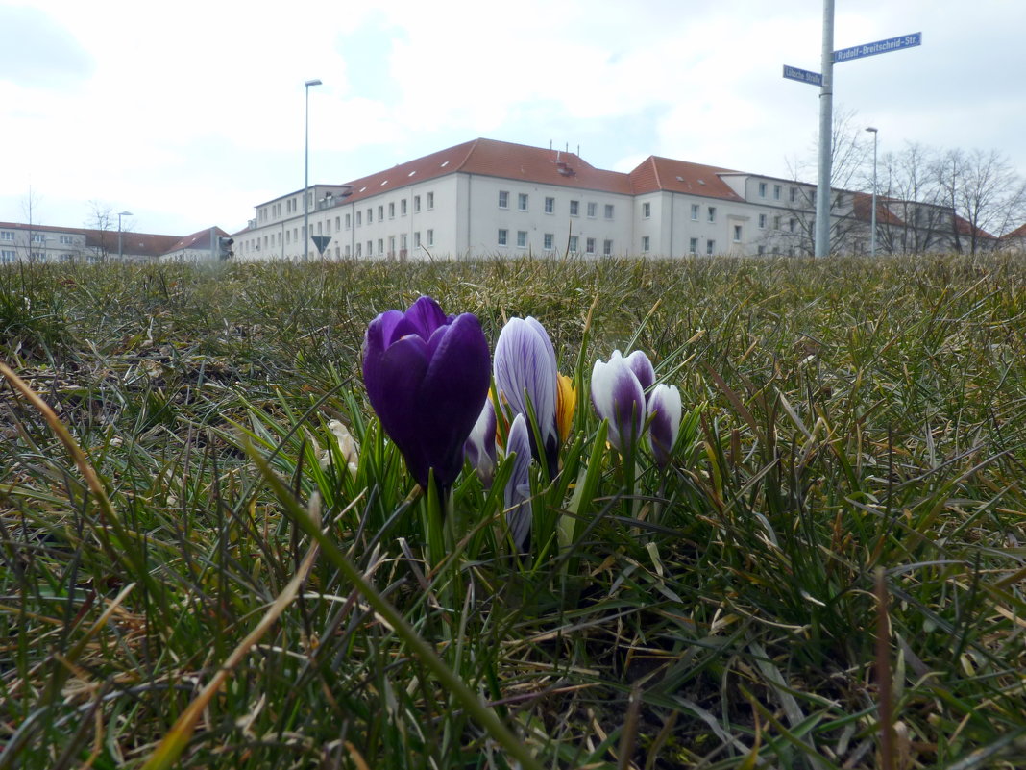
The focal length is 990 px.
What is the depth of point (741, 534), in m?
0.274
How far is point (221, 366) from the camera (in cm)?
34.3
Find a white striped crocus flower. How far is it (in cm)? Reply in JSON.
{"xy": [529, 380], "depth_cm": 27.6}
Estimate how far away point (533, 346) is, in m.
0.276
